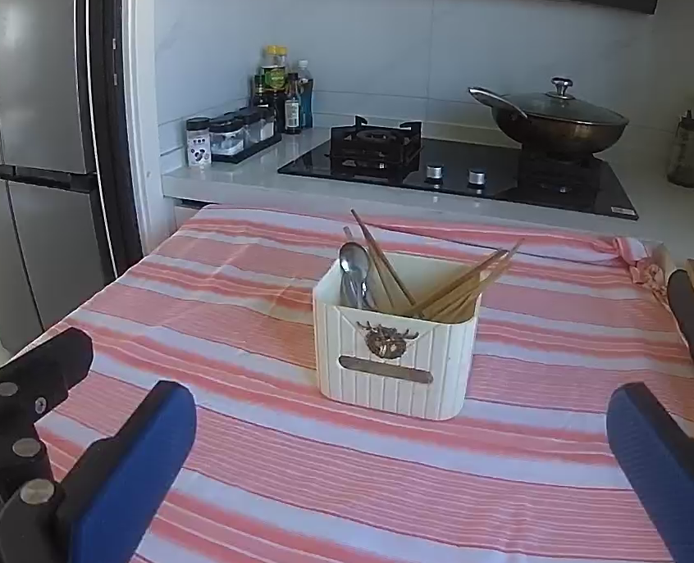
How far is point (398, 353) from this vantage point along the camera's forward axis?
1.590ft

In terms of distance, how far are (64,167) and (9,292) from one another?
67.4 cm

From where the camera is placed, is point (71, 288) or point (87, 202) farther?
point (71, 288)

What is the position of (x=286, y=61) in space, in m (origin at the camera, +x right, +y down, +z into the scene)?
(-0.194, -0.662, 1.421)

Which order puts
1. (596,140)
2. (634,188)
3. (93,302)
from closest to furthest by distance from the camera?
(93,302)
(596,140)
(634,188)

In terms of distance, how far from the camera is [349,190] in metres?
0.968

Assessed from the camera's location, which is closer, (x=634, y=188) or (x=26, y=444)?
(x=26, y=444)

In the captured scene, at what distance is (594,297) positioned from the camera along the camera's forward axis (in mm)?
715

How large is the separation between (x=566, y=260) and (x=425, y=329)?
0.468m

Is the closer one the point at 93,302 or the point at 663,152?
the point at 93,302

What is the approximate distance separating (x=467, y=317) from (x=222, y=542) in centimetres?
31.7

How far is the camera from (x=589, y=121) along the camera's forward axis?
0.897m

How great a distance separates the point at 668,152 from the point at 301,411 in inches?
49.08

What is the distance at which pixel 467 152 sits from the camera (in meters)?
1.235

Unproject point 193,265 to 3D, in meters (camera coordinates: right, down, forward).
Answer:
(-0.257, -0.024, 0.815)

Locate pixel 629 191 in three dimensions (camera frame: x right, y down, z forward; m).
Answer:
(0.647, -0.199, 1.016)

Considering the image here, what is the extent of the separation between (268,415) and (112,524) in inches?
17.83

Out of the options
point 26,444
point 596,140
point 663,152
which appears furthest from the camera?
point 663,152

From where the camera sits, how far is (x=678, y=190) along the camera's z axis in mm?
1036

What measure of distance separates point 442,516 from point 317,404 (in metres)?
0.189

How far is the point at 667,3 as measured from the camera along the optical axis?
99.6 centimetres

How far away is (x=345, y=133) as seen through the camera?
115.8 cm

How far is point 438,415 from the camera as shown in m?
0.510
